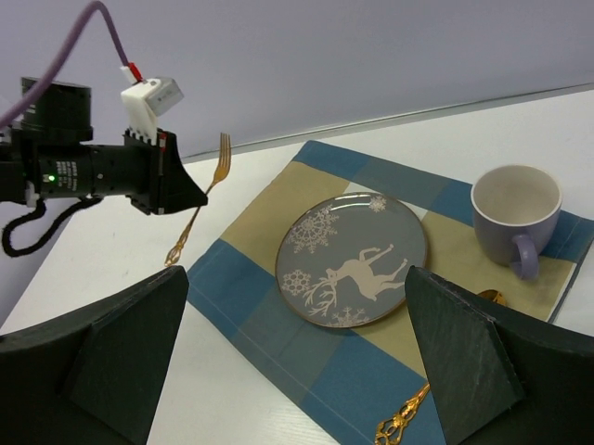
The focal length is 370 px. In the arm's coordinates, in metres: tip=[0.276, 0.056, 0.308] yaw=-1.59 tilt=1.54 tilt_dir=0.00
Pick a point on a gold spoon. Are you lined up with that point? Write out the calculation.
Gold spoon: pixel (391, 430)
Going straight down, the gripper lands at: (407, 417)
Error right in the picture ≈ -0.019 m
Error up in the picture ≈ -0.010 m
Picture right, in the arm's axes = (cos(yaw), sin(yaw)) = (cos(-1.59), sin(-1.59)) = (-0.019, -1.000)
Picture up, in the arm's axes = (-sin(yaw), cos(yaw)) = (1.000, -0.019)
Move = error right × picture right + error up × picture up = -0.019 × (-0.019, -1.000) + (-0.010) × (1.000, -0.019) = (-0.010, 0.019) m
New position = tip + move = (0.276, 0.056) + (-0.010, 0.019) = (0.266, 0.075) m
Length of the move = √((-0.010)² + 0.019²) = 0.021 m
Lined up (within 0.02 m)? 0.021 ≥ 0.02, so no
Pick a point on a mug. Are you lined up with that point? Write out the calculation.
Mug: pixel (516, 198)
Going straight down, the gripper lands at: (407, 417)
Error right in the picture ≈ 0.163 m
Error up in the picture ≈ 0.196 m
Picture right, in the arm's axes = (cos(yaw), sin(yaw)) = (cos(-1.59), sin(-1.59)) = (-0.019, -1.000)
Picture up, in the arm's axes = (-sin(yaw), cos(yaw)) = (1.000, -0.019)
Move = error right × picture right + error up × picture up = 0.163 × (-0.019, -1.000) + 0.196 × (1.000, -0.019) = (0.193, -0.167) m
New position = tip + move = (0.276, 0.056) + (0.193, -0.167) = (0.469, -0.111) m
Length of the move = √(0.193² + (-0.167)²) = 0.255 m
Lined up (within 0.02 m)? 0.255 ≥ 0.02, so no
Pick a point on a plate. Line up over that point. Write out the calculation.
Plate: pixel (347, 254)
Going straight down, the gripper lands at: (407, 417)
Error right in the picture ≈ -0.045 m
Error up in the picture ≈ 0.210 m
Picture right, in the arm's axes = (cos(yaw), sin(yaw)) = (cos(-1.59), sin(-1.59)) = (-0.019, -1.000)
Picture up, in the arm's axes = (-sin(yaw), cos(yaw)) = (1.000, -0.019)
Move = error right × picture right + error up × picture up = -0.045 × (-0.019, -1.000) + 0.210 × (1.000, -0.019) = (0.211, 0.041) m
New position = tip + move = (0.276, 0.056) + (0.211, 0.041) = (0.487, 0.097) m
Length of the move = √(0.211² + 0.041²) = 0.215 m
Already lined up (within 0.02 m)? 0.215 ≥ 0.02, so no
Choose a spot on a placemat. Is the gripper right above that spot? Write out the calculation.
Placemat: pixel (349, 377)
Going straight down, the gripper lands at: (407, 417)
Error right in the picture ≈ -0.058 m
Error up in the picture ≈ 0.046 m
Picture right, in the arm's axes = (cos(yaw), sin(yaw)) = (cos(-1.59), sin(-1.59)) = (-0.019, -1.000)
Picture up, in the arm's axes = (-sin(yaw), cos(yaw)) = (1.000, -0.019)
Move = error right × picture right + error up × picture up = -0.058 × (-0.019, -1.000) + 0.046 × (1.000, -0.019) = (0.047, 0.057) m
New position = tip + move = (0.276, 0.056) + (0.047, 0.057) = (0.323, 0.113) m
Length of the move = √(0.047² + 0.057²) = 0.074 m
Lined up (within 0.02 m)? 0.074 ≥ 0.02, so no
